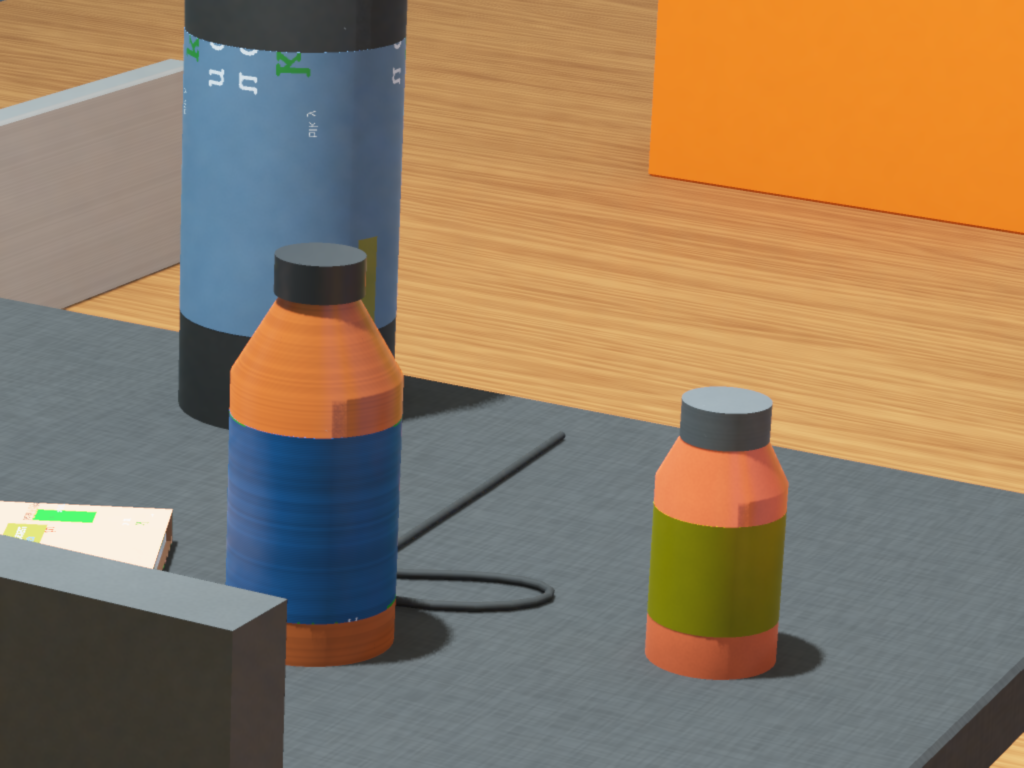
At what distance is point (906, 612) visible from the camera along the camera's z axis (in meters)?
1.20

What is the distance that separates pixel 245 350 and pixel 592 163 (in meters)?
3.43

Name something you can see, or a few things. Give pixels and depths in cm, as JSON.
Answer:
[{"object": "bottle", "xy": [718, 540], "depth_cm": 111.2}]

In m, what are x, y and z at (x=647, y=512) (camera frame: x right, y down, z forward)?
(0.051, 0.048, 1.286)

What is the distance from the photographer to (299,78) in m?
1.31

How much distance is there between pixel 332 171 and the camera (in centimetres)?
132.8

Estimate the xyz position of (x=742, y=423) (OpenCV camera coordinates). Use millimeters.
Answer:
(75, 13, 1109)

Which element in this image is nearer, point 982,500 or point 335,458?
point 335,458

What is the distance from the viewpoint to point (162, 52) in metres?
5.10

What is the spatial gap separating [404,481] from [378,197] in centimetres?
11.8

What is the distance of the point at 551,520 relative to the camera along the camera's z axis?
50.10 inches

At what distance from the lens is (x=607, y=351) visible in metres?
3.68

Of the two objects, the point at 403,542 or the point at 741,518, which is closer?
the point at 741,518

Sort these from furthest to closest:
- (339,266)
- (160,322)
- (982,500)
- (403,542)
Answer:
(160,322) > (982,500) > (403,542) > (339,266)

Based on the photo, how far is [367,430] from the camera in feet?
3.62

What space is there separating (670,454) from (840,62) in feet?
10.62

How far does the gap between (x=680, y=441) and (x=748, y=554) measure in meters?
0.04

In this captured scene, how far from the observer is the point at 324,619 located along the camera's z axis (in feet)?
3.67
